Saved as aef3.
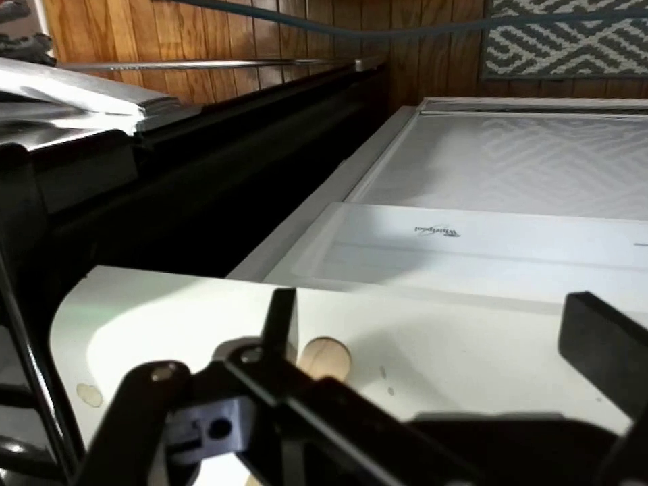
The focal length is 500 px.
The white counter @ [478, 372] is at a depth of 0.155 m.
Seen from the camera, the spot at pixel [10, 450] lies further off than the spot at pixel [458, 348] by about 0.090 m.
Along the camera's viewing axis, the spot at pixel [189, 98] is 1.168 m out.
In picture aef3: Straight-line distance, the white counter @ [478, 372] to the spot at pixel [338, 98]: 0.571 m.
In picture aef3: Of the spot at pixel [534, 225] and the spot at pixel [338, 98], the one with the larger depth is the spot at pixel [338, 98].
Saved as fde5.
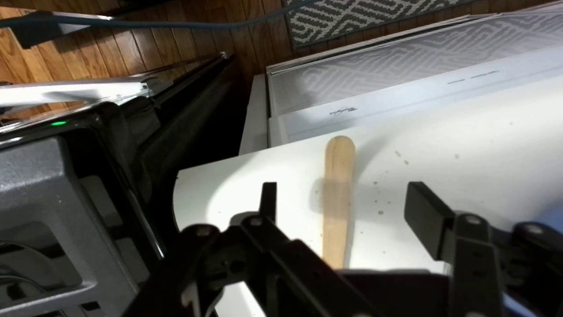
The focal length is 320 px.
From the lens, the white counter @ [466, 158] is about 0.185 m away.
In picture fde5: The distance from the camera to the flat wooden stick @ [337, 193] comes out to 0.189 m.
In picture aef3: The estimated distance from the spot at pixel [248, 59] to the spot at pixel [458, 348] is 1.048 m.
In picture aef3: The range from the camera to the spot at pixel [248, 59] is 1.091 m.
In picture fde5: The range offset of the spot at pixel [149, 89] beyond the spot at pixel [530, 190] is 0.086 m.
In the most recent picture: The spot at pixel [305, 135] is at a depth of 0.318 m.
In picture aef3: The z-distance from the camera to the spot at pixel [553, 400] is 0.148 m.
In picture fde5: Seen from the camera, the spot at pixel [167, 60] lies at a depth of 1.034 m.
